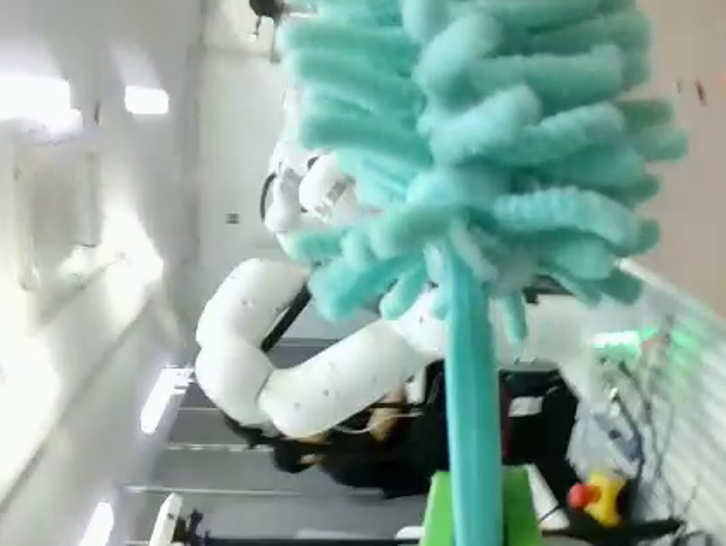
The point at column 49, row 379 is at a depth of 281 cm.
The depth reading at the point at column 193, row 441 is 446 cm.
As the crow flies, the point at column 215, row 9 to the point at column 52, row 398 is 417 cm.
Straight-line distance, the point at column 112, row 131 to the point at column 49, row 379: 165 cm.
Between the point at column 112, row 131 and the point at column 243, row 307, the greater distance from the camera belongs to the point at column 112, row 131.
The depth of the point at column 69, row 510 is 292 cm.
